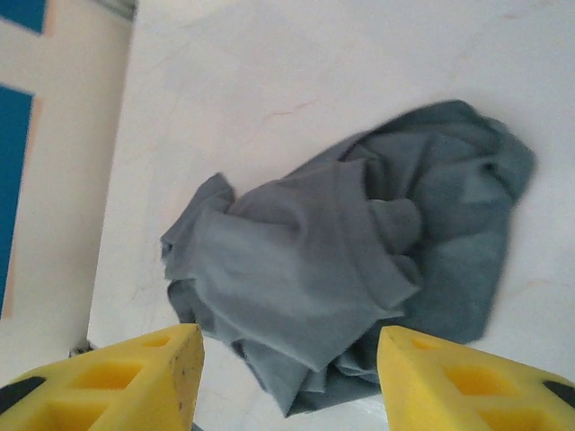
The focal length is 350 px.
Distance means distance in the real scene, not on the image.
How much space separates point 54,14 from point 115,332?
1.946ft

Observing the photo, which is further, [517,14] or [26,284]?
[26,284]

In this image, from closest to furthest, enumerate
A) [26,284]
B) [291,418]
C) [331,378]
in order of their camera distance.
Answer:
1. [331,378]
2. [291,418]
3. [26,284]

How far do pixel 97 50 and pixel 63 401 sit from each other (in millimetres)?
821

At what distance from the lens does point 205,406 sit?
1.485 ft

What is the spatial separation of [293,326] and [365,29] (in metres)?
0.302

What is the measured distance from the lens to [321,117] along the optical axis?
385mm

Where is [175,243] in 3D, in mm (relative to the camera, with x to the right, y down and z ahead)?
(-155, 40, 497)

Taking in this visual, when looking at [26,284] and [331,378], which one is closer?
[331,378]

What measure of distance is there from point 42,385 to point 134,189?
608mm

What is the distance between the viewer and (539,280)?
0.250 metres

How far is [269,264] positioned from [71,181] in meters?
0.584

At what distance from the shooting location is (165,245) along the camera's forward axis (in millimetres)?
524

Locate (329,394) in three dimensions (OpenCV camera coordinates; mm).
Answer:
(39, 159, 311)

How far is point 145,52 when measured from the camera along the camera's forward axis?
2.140 feet

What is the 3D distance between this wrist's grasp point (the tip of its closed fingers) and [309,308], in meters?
0.171

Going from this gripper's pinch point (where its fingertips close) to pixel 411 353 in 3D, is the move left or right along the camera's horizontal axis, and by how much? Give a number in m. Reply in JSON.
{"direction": "right", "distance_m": 0.025}

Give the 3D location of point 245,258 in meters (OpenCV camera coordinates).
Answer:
(-0.035, 0.037, 0.307)

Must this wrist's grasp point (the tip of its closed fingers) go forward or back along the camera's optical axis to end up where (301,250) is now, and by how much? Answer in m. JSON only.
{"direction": "forward", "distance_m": 0.175}

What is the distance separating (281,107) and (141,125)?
13.03 inches

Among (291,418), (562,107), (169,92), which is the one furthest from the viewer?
(169,92)

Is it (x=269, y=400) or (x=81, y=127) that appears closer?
(x=269, y=400)

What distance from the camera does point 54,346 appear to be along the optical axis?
2.269 ft

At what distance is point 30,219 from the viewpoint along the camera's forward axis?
2.106 ft

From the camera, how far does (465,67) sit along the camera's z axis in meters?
0.296

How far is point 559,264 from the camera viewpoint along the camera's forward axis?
0.801ft

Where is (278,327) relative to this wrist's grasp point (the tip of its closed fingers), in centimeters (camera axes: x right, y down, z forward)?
(-0.7, 5.5, 18.6)
